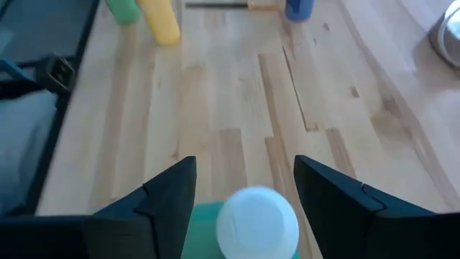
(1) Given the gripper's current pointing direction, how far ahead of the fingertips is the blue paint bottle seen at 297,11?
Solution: Around 13.9 inches forward.
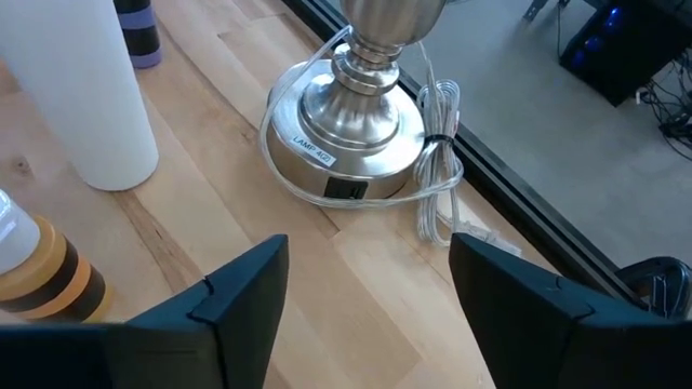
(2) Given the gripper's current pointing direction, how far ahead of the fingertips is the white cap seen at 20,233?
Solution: Around 0.4 inches forward.
